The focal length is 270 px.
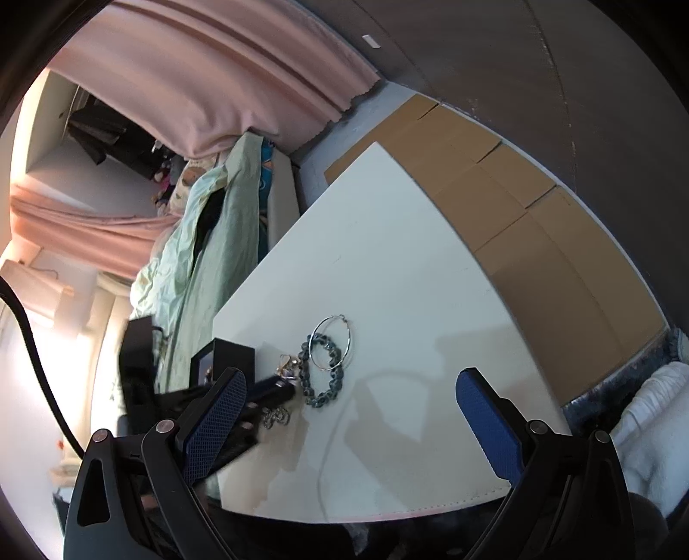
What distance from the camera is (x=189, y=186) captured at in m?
1.569

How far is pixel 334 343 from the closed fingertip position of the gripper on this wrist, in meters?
0.109

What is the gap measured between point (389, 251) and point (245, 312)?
269mm

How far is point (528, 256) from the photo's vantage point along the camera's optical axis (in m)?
0.512

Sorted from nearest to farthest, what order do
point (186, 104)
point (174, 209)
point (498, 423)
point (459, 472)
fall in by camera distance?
1. point (498, 423)
2. point (459, 472)
3. point (186, 104)
4. point (174, 209)

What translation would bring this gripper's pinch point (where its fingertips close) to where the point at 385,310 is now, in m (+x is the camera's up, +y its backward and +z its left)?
(0.025, -0.079, -0.028)

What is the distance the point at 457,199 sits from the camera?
0.705 metres

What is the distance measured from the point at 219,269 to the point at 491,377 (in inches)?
25.51

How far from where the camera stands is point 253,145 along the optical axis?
1208mm

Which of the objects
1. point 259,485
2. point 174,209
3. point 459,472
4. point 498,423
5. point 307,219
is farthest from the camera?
point 174,209

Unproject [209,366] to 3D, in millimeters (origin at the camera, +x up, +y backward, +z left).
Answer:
(-109, -363, 215)

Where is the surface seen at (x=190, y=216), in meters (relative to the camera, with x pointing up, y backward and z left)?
(0.294, -0.816, 0.577)

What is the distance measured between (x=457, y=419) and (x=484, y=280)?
89 mm

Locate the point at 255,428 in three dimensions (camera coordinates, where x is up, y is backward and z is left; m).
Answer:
(-0.102, -0.178, 0.072)

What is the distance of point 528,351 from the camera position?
0.398 feet

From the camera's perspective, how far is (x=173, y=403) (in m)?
0.197

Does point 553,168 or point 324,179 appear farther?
point 324,179

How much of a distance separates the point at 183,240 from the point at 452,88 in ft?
3.745

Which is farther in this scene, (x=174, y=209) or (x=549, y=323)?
(x=174, y=209)

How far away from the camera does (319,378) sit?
9.34 inches

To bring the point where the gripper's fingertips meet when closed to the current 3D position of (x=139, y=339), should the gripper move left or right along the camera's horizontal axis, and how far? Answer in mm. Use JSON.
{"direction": "left", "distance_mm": 131}

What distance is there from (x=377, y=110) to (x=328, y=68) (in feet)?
1.320

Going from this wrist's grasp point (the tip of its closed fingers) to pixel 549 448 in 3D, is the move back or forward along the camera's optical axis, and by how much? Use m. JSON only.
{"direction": "back", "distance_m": 0.077}

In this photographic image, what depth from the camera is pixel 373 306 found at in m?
0.218

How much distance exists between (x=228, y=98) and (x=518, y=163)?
1526 millimetres

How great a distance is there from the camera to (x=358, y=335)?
22.1cm

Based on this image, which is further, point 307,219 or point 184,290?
point 184,290
